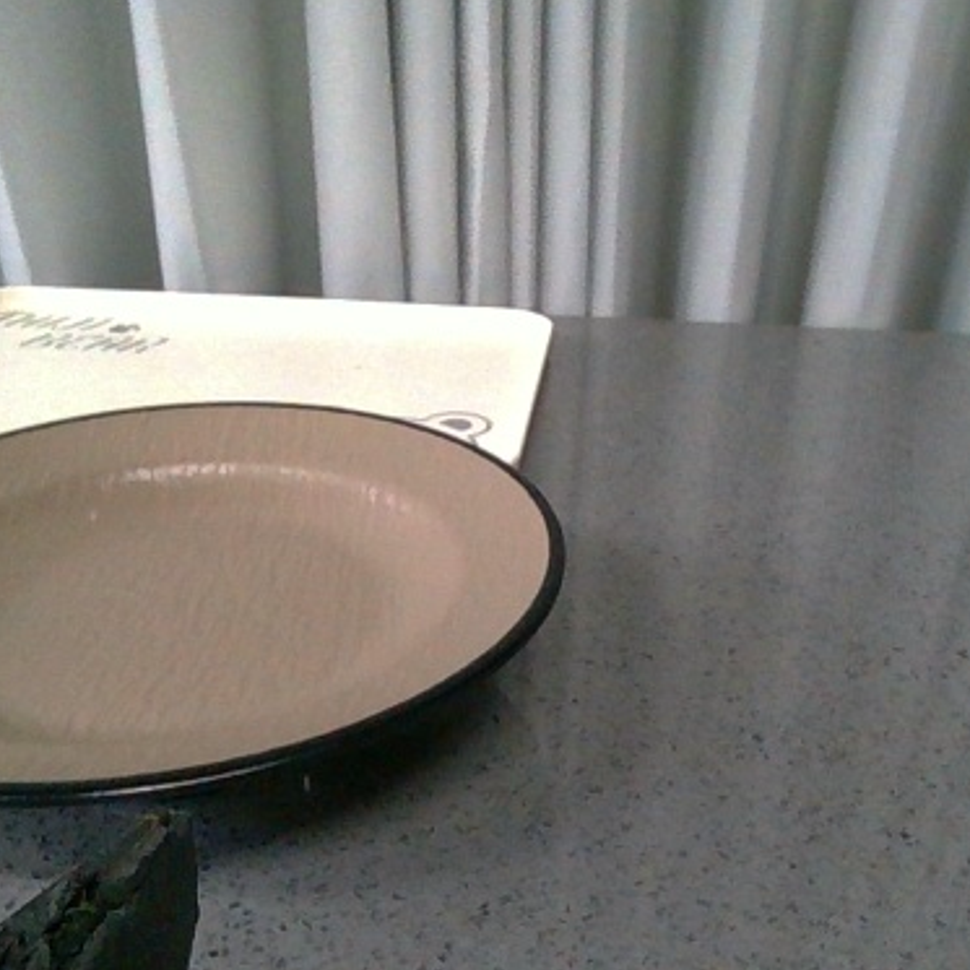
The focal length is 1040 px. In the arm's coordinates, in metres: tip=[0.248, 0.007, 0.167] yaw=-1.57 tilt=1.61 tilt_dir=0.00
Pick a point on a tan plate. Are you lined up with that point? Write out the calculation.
Tan plate: pixel (154, 599)
Spot straight below the gripper: below the picture
Offset right in the picture ~ -0.121 m
Offset up in the picture ~ 0.212 m
Picture right, in the arm's axes = (cos(yaw), sin(yaw)) = (cos(-1.57), sin(-1.57)) = (0.001, -1.000)
Picture up, in the arm's axes = (-sin(yaw), cos(yaw)) = (1.000, 0.001)
Move = offset right * picture right + offset up * picture up = -0.121 * (0.001, -1.000) + 0.212 * (1.000, 0.001) = (0.212, 0.121) m
Goal = tip + move = (0.248, 0.007) + (0.212, 0.121) = (0.460, 0.128) m
Length of the move = sqrt(0.212**2 + 0.121**2) = 0.244 m
Lined up (within 0.02 m)? 0.244 >= 0.02, so no
